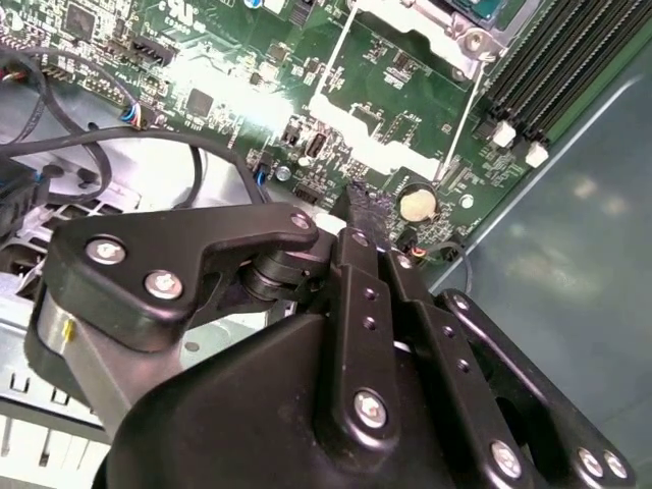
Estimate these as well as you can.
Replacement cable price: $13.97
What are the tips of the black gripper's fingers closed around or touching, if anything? A small dark part by the board
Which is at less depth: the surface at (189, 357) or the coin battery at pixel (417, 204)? The surface at (189, 357)
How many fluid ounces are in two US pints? There are 32 US fluid ounces in two US pints.
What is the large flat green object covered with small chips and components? A circuit board
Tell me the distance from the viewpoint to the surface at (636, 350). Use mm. 129 millimetres
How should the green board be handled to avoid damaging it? By its edges, while grounded against static
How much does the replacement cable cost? The replacement cable costs $13.97.
